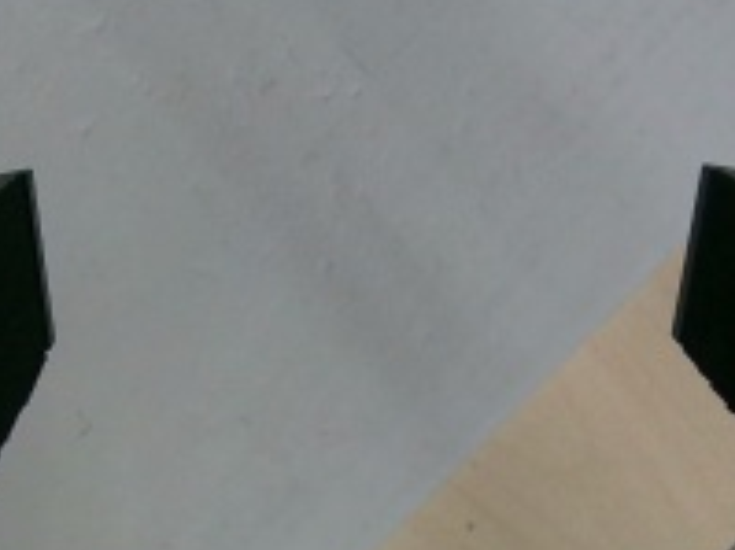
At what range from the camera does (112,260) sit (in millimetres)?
261

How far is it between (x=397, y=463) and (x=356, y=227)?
0.09 m

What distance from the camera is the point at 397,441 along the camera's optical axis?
292mm

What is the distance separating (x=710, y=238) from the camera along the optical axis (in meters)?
0.10

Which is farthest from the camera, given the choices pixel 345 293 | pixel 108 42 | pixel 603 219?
pixel 603 219

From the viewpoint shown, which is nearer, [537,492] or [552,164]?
[552,164]

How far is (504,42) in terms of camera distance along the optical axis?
28.4 cm

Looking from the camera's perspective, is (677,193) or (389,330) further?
(677,193)

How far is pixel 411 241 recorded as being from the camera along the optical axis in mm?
285

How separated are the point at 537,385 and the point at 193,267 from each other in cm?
13.2

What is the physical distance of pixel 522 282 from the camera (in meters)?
0.30

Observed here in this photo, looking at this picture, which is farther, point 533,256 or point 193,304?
point 533,256

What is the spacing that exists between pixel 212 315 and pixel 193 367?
19 mm

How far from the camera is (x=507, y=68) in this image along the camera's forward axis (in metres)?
0.29

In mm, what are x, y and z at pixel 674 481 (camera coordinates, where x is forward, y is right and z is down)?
(334, 118, 80)

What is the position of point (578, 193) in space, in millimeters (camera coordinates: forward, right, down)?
(298, 75, -30)

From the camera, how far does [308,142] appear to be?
272mm

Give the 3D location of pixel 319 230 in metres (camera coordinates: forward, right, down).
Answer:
(0.276, -0.017, -0.016)

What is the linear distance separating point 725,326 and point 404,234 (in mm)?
186

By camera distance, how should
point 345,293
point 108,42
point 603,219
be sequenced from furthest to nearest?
point 603,219, point 345,293, point 108,42

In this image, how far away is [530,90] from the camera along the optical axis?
0.948 ft

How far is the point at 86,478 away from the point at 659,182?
0.752 ft

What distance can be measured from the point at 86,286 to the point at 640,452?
21.9 centimetres
